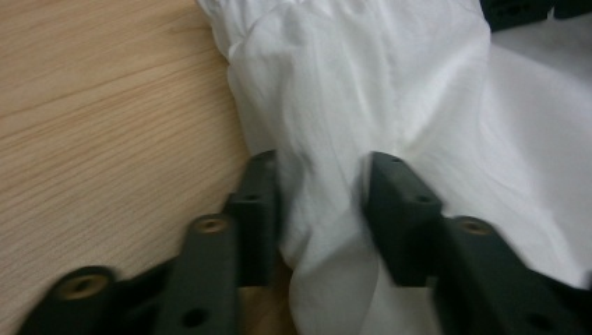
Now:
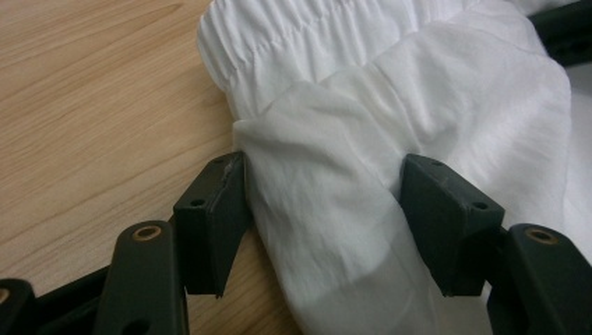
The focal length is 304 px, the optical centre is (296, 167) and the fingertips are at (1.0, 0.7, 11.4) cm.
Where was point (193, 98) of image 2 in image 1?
[161, 25]
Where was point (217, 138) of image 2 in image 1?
[183, 59]
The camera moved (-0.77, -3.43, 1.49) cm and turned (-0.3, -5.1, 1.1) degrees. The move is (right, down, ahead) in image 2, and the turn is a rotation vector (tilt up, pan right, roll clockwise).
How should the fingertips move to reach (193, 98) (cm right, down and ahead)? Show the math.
Same point in image 1: (161, 25)
Lens distortion: small
With the camera's turn undone = (161, 25) rotated by (0.3, 5.1, -1.1) degrees = (189, 30)
Shift in y = 30 - 98 = -68 px
Pixels from centre = 30 - 167 = -137 px
Depth = (focal length * move down - pixels from centre * move ahead) / shift = (304 * (-3.43) - (-137) * 1.49) / (-68) = (-1042.72 - (-204.13)) / (-68) = -838.59 / (-68) = 12.3 cm
Right of the camera = (x - centre x) * depth / focal length = (193 - 296) * 12.3 / 304 = -4.2 cm
Down from the camera = (y - centre y) * depth / focal length = (98 - 167) * 12.3 / 304 = -2.8 cm
From the fingertips = (right, down, depth) - fingertips = (-4.2, -2.8, 12.3) - (1.0, 0.7, 11.4) = (-5.2, -3.5, 0.9) cm
Is that point where the fingertips would close? no
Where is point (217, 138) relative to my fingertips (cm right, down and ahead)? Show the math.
Same point in image 1: (183, 59)
Lens distortion: small
With the camera's turn undone = (183, 59) rotated by (0.3, 5.1, -1.1) degrees = (211, 62)
Shift in y = 62 - 138 = -76 px
Pixels from centre = 62 - 167 = -105 px
Depth = (focal length * move down - pixels from centre * move ahead) / shift = (304 * (-3.43) - (-105) * 1.49) / (-76) = (-1042.72 - (-156.45)) / (-76) = -886.27 / (-76) = 11.7 cm
Right of the camera = (x - centre x) * depth / focal length = (217 - 296) * 11.7 / 304 = -3.0 cm
Down from the camera = (y - centre y) * depth / focal length = (138 - 167) * 11.7 / 304 = -1.1 cm
From the fingertips = (right, down, depth) - fingertips = (-3.0, -1.1, 11.7) - (1.0, 0.7, 11.4) = (-4.0, -1.8, 0.3) cm
Is that point where the fingertips would close? maybe
